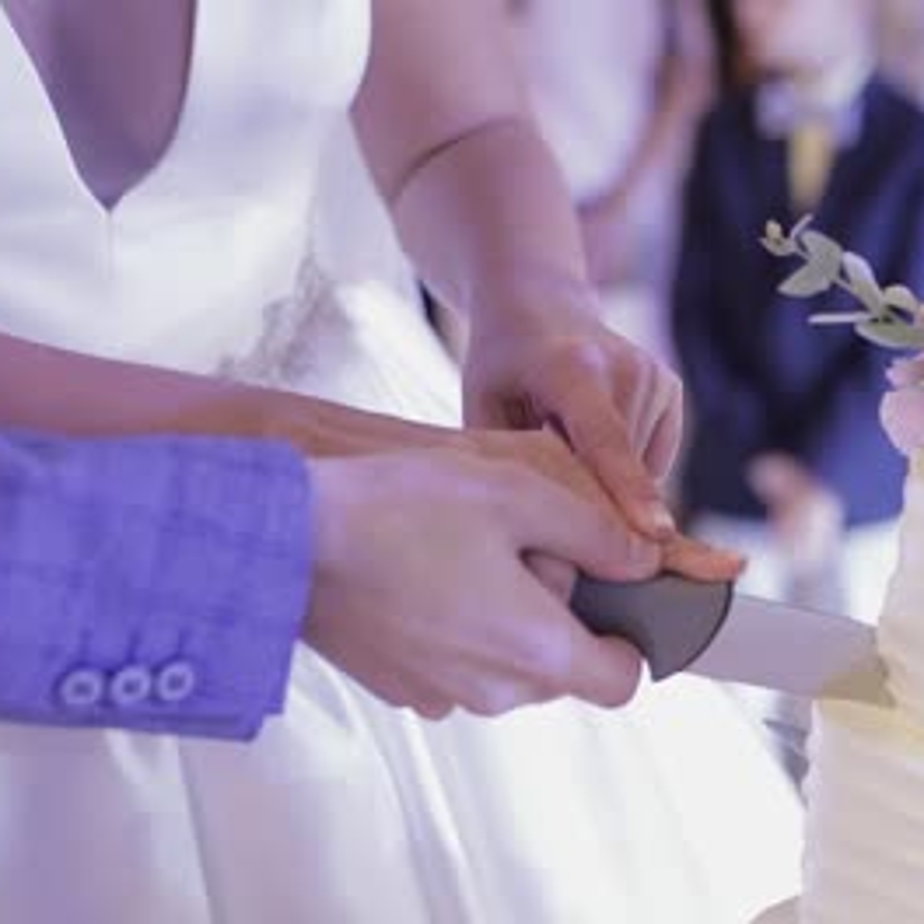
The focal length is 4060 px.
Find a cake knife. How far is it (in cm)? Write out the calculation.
Location: (736, 638)
Edges: (572, 596), (883, 670)
Span in pixels = sqrt((883 - 572)^2 + (670 - 596)^2) = 320 px
Real span: about 10.3 cm
Distance from the camera = focal length * real span / span in pixels = 4060 * 10.3 / 320 = 130.7 cm
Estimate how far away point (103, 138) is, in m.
1.501
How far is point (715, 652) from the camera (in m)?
1.303
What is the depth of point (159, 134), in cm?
150.5
